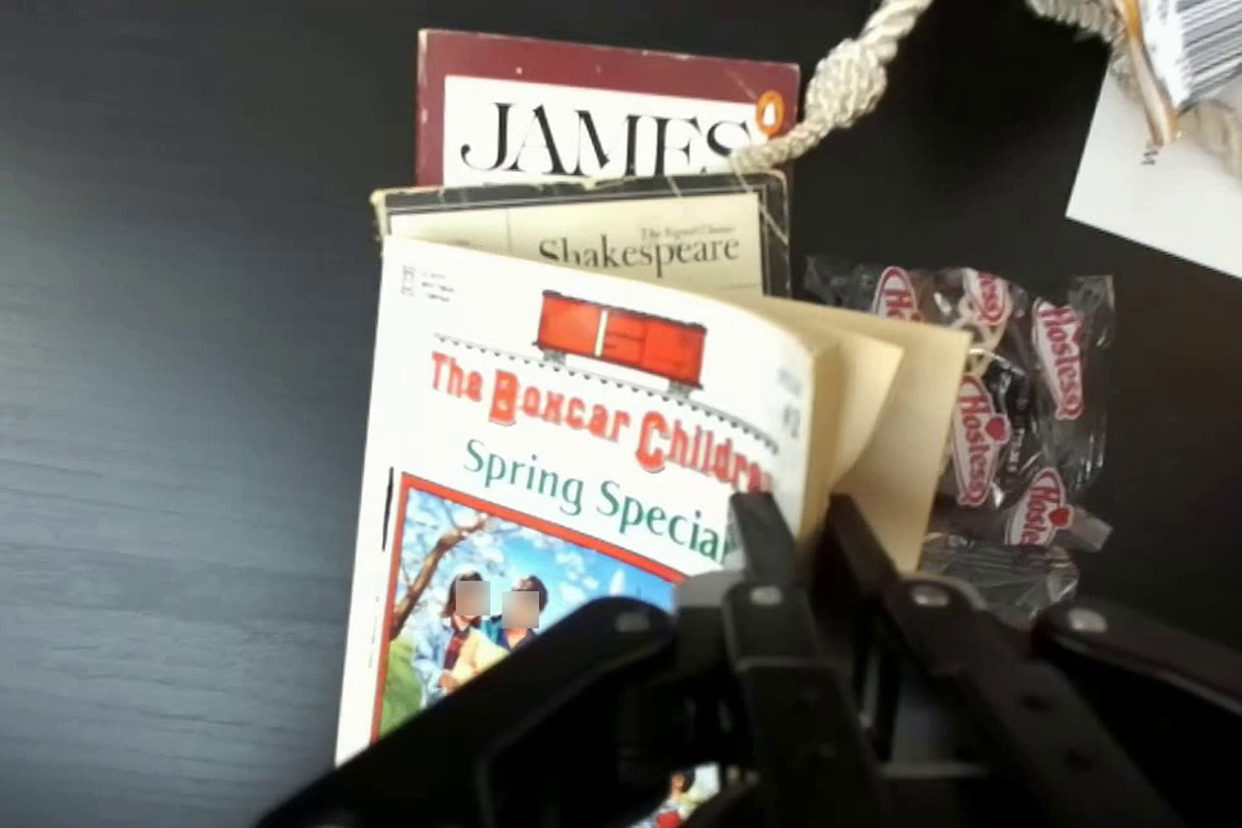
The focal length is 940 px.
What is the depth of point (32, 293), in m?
0.249
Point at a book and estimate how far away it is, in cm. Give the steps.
Position in the image: (539, 106)
Edge pixels: (418, 107), (795, 115)
Size in the image = √((795 - 418)² + (115 - 107)²) = 377 px
True size ≈ 10.6 cm
Distance = focal length · true size / size in the image = 940 · 10.6 / 377 = 26.4 cm
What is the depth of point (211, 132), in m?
0.254
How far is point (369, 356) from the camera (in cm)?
26.7
